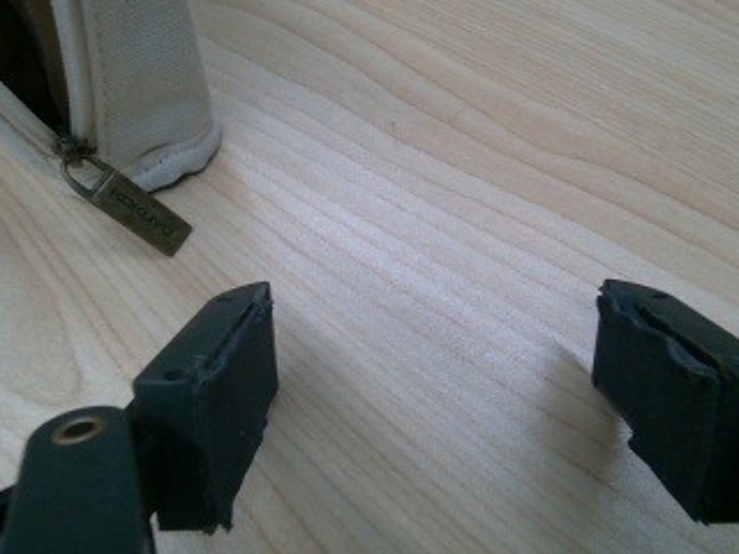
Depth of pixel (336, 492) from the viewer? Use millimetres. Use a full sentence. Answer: Pixel (336, 492) lies at roughly 96 mm from the camera.
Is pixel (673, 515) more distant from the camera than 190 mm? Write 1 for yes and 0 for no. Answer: 0
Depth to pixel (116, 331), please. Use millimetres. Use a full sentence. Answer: Pixel (116, 331) is at a depth of 114 mm.
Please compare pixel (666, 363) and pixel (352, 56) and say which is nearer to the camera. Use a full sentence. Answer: Pixel (666, 363) and pixel (352, 56) differ in depth, and the closer of them is pixel (666, 363).
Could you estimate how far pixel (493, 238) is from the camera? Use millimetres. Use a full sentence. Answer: The distance from the camera to pixel (493, 238) is 124 mm.
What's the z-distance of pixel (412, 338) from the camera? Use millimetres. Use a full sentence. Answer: Pixel (412, 338) appears at a camera distance of 112 mm.
